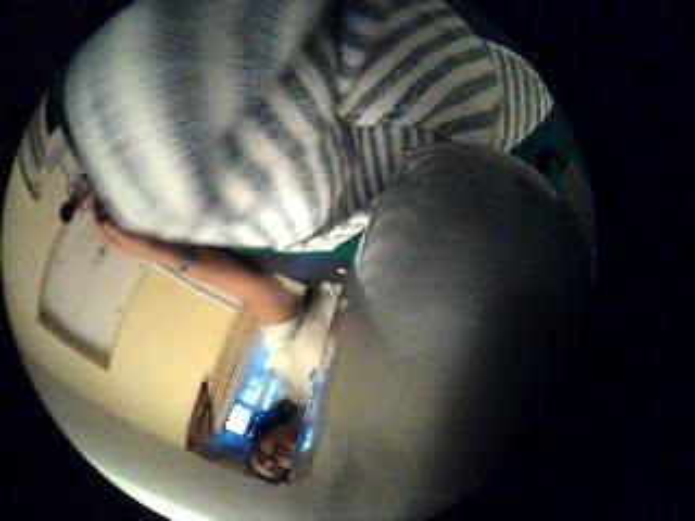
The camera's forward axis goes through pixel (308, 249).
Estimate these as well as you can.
1. What's the depth to point (192, 285), in metres?
2.16
2. At what distance from the camera does point (213, 315) appear, in metres?
2.20
3. Could you estimate how far point (181, 361) is from the camera, in metres?
1.76
